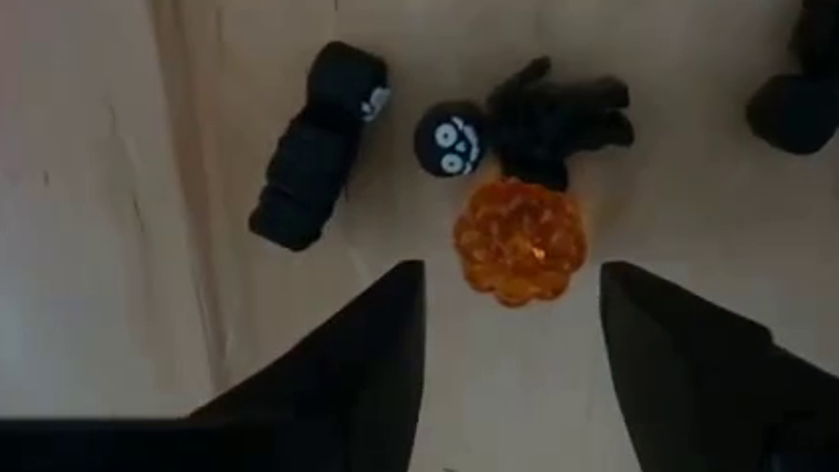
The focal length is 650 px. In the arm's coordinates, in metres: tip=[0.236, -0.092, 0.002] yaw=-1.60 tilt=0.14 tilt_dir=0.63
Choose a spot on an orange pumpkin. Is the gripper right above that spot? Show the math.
Orange pumpkin: pixel (522, 238)
Going straight down, the gripper lands at: (530, 295)
Offset right in the picture ≈ -0.001 m
Offset up in the picture ≈ 0.011 m
Picture right, in the arm's axes = (cos(yaw), sin(yaw)) = (cos(-1.60), sin(-1.60)) = (-0.029, -1.000)
Picture up, in the arm's axes = (-sin(yaw), cos(yaw)) = (1.000, -0.029)
Move = offset right * picture right + offset up * picture up = -0.001 * (-0.029, -1.000) + 0.011 * (1.000, -0.029) = (0.011, 0.001) m
Goal = tip + move = (0.236, -0.092) + (0.011, 0.001) = (0.247, -0.091) m
Distance to move = sqrt(0.011^2 + 0.001^2) = 0.011 m
Lined up (within 0.02 m)? 0.011 < 0.02, so yes
